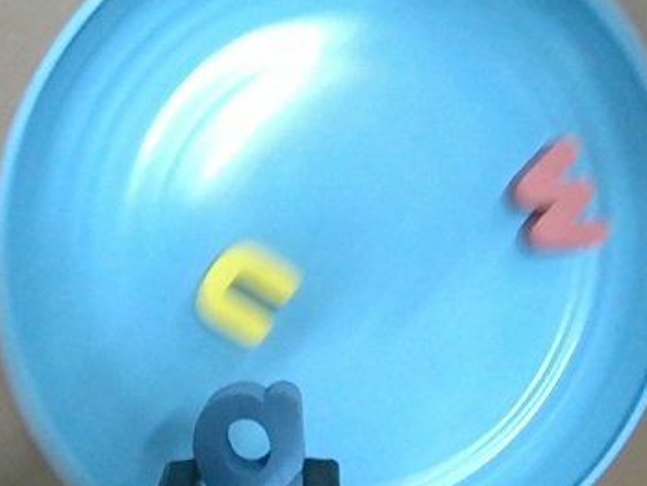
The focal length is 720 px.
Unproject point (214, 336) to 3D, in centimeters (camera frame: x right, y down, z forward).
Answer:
(-3.2, 2.7, 20.8)

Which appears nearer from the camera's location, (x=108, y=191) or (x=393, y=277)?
(x=108, y=191)

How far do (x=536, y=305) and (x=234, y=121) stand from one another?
0.111 metres

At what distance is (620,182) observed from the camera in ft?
0.740

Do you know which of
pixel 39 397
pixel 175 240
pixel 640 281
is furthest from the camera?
pixel 640 281

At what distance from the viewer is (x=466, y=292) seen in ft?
0.742

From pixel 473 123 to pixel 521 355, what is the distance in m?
0.075

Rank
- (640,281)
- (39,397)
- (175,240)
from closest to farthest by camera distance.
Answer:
(39,397) < (175,240) < (640,281)

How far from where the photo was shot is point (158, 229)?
202mm

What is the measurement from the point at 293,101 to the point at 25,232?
83mm

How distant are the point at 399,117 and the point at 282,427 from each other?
0.115m

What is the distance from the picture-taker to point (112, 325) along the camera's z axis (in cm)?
19.8

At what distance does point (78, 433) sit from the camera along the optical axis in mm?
186

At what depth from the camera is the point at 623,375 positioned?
0.739ft

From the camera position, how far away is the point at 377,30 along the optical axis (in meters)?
0.212

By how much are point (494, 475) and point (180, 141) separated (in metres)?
0.139

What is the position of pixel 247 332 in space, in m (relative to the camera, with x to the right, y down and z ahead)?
(-0.022, 0.026, 0.204)

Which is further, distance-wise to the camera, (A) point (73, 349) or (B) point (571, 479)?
(B) point (571, 479)

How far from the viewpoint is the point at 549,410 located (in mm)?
229

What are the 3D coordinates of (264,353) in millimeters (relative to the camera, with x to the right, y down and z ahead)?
(-18, 33, 212)

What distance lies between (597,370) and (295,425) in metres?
0.132

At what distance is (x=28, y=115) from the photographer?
0.559ft

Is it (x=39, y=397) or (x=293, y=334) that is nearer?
(x=39, y=397)
